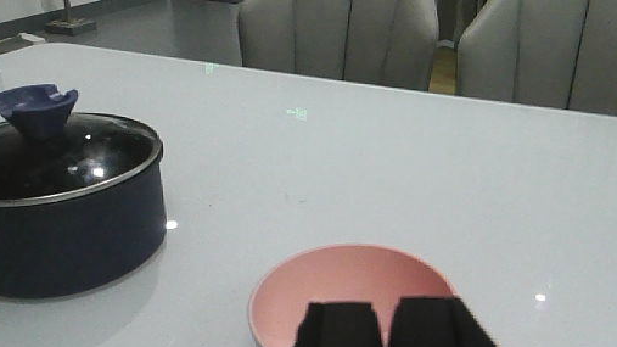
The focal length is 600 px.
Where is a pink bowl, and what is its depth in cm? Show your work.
Pixel: (376, 274)
Opposite edges: (250, 321), (440, 275)
Span in pixels = √((440 - 250)² + (321 - 275)²) = 195 px
Real span ≈ 13.6 cm
Distance = focal length · real span / span in pixels = 600 · 13.6 / 195 = 41.8 cm
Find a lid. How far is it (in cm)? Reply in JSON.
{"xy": [97, 151], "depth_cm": 48.7}
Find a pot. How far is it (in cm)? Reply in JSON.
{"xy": [76, 216], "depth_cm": 43.9}
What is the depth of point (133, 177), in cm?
45.7
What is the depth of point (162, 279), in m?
0.494
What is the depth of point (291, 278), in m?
0.419
